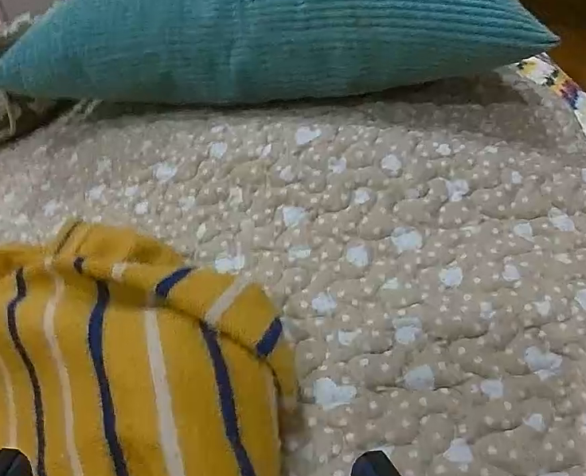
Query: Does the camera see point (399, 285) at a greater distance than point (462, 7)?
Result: nope
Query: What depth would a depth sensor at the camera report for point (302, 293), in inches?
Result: 9.4
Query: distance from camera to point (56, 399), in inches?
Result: 7.0
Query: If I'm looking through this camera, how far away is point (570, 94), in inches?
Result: 15.0
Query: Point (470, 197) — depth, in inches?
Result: 10.4
